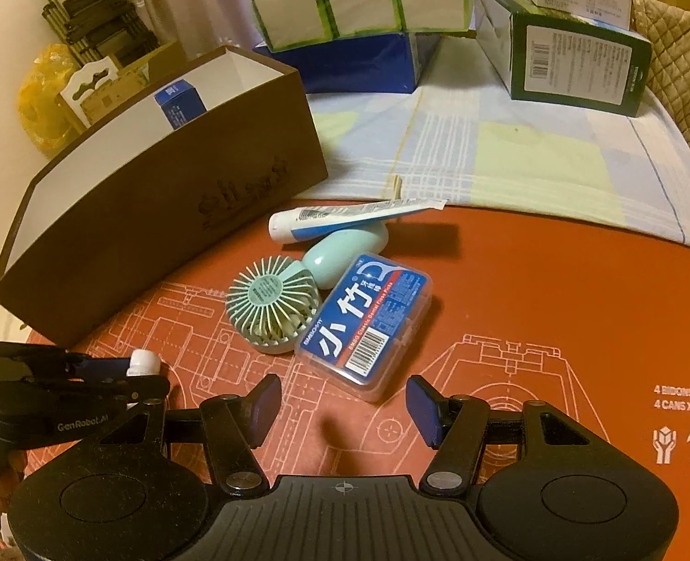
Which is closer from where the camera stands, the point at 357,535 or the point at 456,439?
the point at 357,535

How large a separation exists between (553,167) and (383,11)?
25.8 cm

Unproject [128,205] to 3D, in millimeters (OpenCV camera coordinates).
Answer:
(-173, -63, 230)

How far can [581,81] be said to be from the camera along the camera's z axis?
30.1 centimetres

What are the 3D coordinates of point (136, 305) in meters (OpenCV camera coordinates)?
(-0.203, 0.022, 0.288)

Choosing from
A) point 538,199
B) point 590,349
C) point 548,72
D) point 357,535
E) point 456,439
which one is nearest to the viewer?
point 357,535

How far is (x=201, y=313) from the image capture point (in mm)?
266

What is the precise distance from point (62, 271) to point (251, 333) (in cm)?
19.3

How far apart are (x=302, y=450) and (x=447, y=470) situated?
0.504 ft

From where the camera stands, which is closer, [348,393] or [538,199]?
[348,393]

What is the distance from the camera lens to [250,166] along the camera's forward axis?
27.3cm

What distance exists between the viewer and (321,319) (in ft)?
0.668

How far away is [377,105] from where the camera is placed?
389 millimetres

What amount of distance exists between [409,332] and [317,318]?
0.056 metres

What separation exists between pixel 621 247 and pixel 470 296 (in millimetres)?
153

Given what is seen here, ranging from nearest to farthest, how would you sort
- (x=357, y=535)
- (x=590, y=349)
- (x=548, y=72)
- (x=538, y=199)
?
(x=357, y=535)
(x=590, y=349)
(x=538, y=199)
(x=548, y=72)

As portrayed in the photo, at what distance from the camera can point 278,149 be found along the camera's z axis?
0.276 meters

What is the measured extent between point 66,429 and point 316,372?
0.154 metres

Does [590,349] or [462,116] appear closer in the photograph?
[590,349]

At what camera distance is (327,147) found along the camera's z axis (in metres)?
0.354

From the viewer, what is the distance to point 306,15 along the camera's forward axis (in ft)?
1.036

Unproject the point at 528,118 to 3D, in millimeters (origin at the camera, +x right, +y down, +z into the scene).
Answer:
(216, -195, 330)

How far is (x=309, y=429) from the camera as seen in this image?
19.7 cm
